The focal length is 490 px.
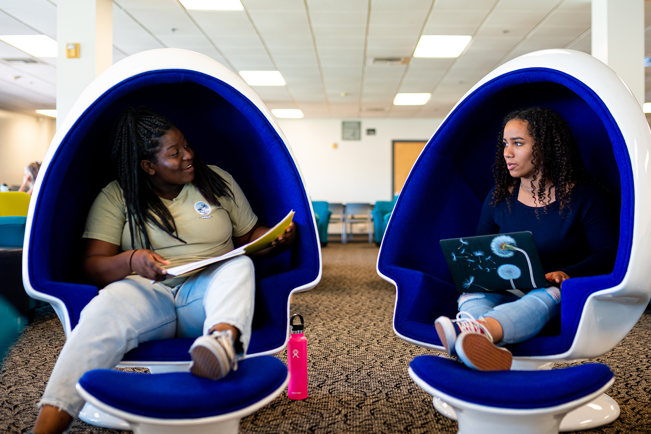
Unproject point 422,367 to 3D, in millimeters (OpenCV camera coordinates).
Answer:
(251, 390, 1270)

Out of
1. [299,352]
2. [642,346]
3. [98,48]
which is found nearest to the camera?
[299,352]

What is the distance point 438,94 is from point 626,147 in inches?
298

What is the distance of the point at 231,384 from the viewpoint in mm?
1143

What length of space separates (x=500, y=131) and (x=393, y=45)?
4.53 meters

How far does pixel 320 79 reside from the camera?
25.3 feet

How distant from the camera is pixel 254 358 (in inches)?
51.7

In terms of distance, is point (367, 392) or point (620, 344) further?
point (620, 344)

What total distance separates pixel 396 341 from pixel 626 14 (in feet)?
13.2

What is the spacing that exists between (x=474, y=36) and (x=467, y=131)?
14.2 ft

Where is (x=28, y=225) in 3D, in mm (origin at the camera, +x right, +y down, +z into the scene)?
(-880, 26, 1483)

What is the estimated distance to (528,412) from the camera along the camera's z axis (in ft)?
3.57

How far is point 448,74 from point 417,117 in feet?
11.3

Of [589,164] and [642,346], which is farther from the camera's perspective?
[642,346]

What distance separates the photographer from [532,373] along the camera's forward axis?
1210 mm

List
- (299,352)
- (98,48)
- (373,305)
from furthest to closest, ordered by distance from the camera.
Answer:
(98,48) > (373,305) > (299,352)

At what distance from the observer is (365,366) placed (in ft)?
7.12

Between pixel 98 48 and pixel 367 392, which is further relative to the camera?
pixel 98 48

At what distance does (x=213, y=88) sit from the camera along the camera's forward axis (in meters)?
1.72

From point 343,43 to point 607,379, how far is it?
215 inches

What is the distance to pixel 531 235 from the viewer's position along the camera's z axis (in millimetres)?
1375

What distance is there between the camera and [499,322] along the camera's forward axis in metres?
1.34

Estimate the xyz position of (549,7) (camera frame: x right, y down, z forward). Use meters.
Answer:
(2.22, -2.08, 4.87)
